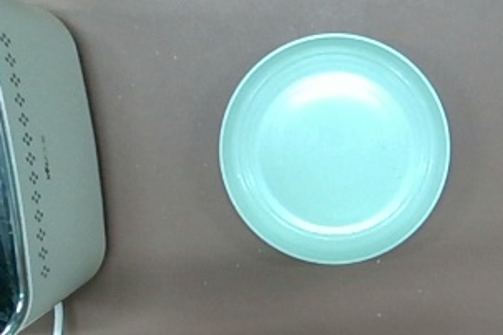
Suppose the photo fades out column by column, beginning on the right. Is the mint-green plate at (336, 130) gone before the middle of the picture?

yes

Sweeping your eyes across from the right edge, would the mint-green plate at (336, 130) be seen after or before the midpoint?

before

